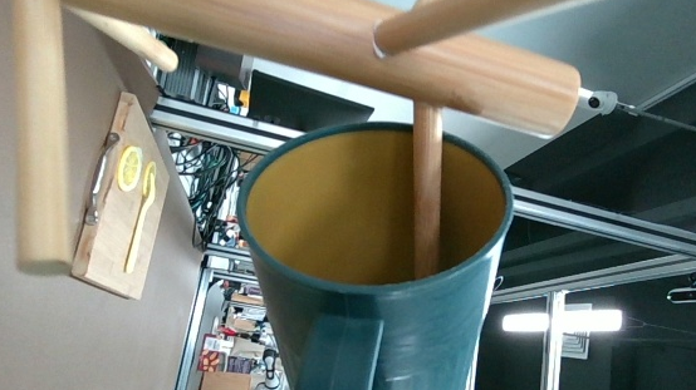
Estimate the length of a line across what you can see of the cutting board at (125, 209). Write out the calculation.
True size ≈ 24.7 cm
Opposite edges: (104, 289), (148, 124)
Apparent size = √((148 − 104)² + (289 − 124)²) = 171 px
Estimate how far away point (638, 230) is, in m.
1.03
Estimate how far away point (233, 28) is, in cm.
12.4
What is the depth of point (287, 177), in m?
0.16
